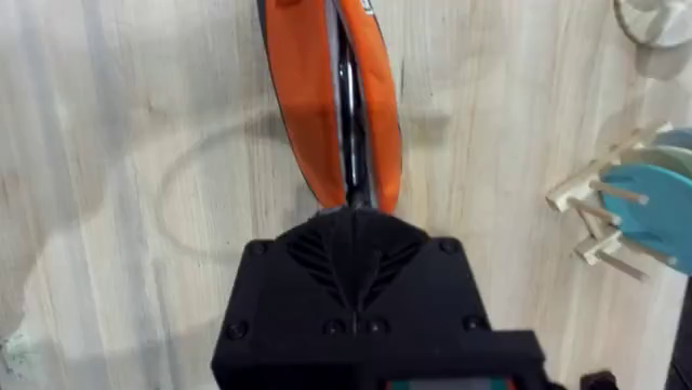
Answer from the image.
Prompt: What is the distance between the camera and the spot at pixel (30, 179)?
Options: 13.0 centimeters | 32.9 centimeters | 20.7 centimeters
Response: 32.9 centimeters

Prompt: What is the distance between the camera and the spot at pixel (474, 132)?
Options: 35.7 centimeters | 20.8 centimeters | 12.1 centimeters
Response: 35.7 centimeters

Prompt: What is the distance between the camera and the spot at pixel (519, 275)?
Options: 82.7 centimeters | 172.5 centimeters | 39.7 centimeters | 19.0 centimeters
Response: 39.7 centimeters

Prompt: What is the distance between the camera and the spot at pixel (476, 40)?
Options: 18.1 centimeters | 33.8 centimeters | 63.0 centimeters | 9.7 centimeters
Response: 33.8 centimeters

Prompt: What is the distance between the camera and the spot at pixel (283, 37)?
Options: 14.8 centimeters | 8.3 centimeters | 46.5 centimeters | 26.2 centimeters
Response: 26.2 centimeters

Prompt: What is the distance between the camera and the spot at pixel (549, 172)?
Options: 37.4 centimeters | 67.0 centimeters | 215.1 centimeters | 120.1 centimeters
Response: 37.4 centimeters

